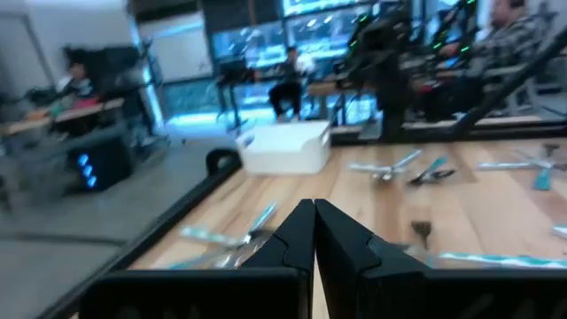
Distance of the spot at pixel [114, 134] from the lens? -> roughly 3.18 m
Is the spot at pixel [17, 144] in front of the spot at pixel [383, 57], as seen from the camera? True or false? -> false
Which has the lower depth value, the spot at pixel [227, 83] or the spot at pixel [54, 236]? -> the spot at pixel [54, 236]
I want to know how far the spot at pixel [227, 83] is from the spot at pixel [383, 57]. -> roughly 4.23 m
